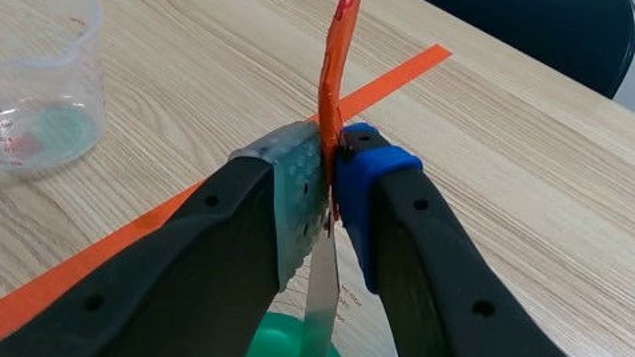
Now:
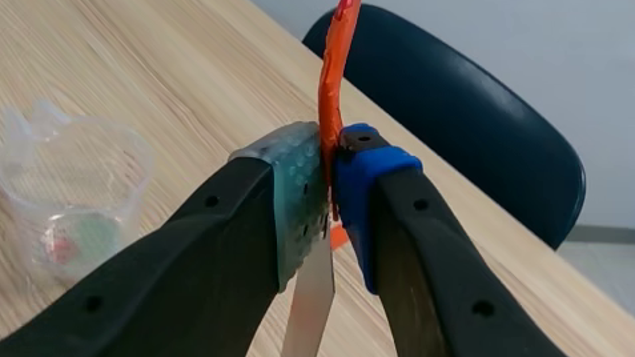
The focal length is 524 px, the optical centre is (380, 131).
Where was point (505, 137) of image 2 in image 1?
out of view
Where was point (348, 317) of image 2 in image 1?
hidden
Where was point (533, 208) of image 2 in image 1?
[577, 58]
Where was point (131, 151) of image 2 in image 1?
[77, 14]
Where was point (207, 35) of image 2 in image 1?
out of view
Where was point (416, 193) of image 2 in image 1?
on the gripper
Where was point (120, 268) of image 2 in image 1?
on the gripper
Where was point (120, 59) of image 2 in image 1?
out of view
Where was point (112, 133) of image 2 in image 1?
out of view
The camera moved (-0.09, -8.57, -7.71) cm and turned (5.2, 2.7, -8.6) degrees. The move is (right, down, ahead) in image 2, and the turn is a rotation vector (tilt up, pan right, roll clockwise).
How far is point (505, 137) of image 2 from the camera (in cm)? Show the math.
In image 1: out of view, so can't triangulate
Depth by eye ≈ 63.3 cm
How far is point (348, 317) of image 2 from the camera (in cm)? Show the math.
In image 1: hidden, so can't triangulate
Depth by eye ≈ 42.1 cm
